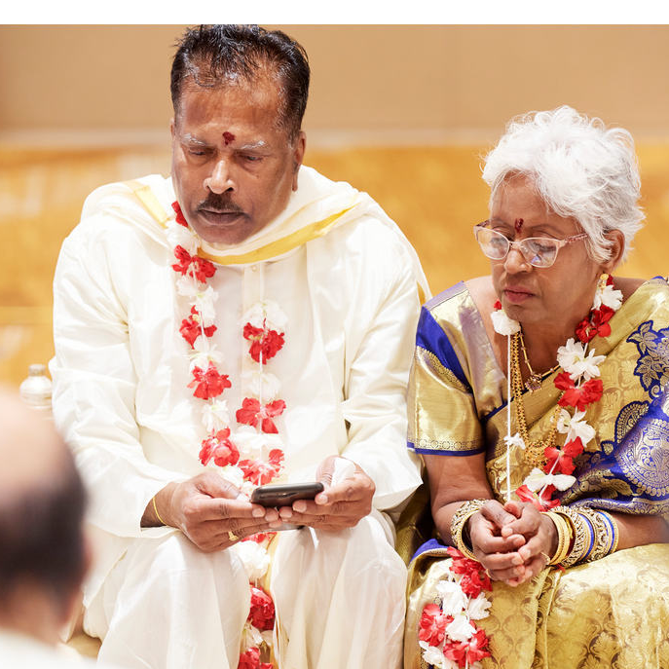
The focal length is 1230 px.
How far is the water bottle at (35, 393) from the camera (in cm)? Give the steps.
Opposite edges: (38, 363), (38, 411)
Actual size ≈ 16.0 cm
Size in the image = 411 - 363 = 48 px
Distance = focal length × actual size / size in the image = 1230 × 16.0 / 48 = 410.0 cm
